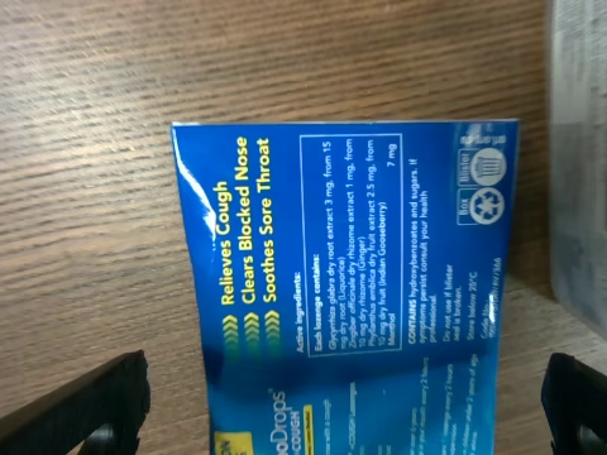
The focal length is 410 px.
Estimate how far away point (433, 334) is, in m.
0.105
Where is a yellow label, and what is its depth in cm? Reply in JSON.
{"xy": [306, 408], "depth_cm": 10.5}
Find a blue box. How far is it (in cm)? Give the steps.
Pixel: (349, 214)
Edges: (197, 290), (503, 286)
Size in pixels = sqrt((503 - 197)^2 + (290 - 286)^2) = 306 px
Actual size: about 7.5 cm
Depth = focal length * actual size / size in pixels = 410 * 7.5 / 306 = 10.0 cm
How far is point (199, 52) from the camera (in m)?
0.115
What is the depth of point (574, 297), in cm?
12.8
